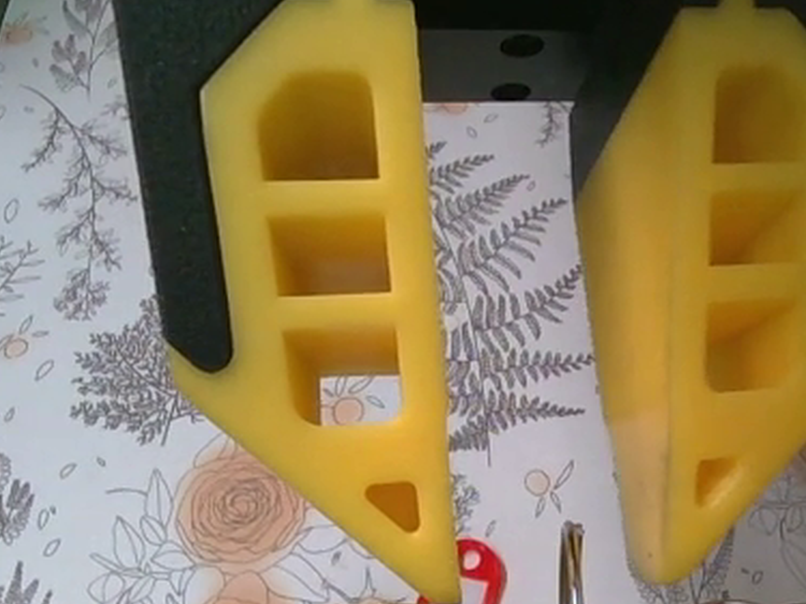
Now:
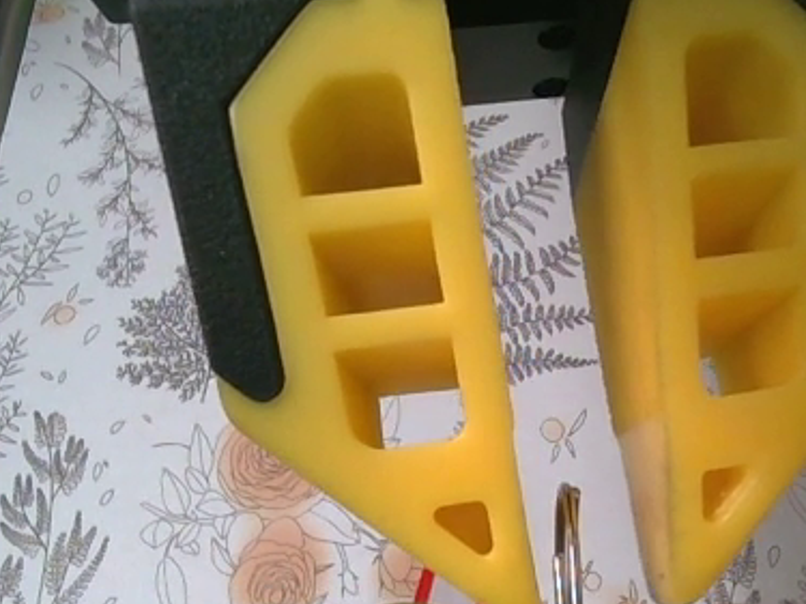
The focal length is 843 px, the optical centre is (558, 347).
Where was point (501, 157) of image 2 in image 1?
[486, 198]
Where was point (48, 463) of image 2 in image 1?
out of view
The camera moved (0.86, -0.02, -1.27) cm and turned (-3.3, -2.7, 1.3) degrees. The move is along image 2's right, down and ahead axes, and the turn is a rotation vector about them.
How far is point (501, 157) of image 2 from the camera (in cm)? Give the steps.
Same point in image 1: (486, 198)
Lens distortion: small
With the camera's turn undone = (486, 198) rotated by (3.3, 2.7, -1.3) degrees = (521, 149)
Shift in x = 521 − 501 = 20 px
Pixels from centre = 521 − 558 = -37 px
Depth = (focal length × move right − pixels from centre × move ahead) ÷ shift = (843 × 0.86 − (-37) × (-1.27)) ÷ 20 = (724.98 − 46.99) ÷ 20 = 677.99 ÷ 20 = 33.9 cm
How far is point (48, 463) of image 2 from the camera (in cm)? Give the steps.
Same point in image 1: out of view, so can't triangulate
Estimated depth ≈ 27.0 cm
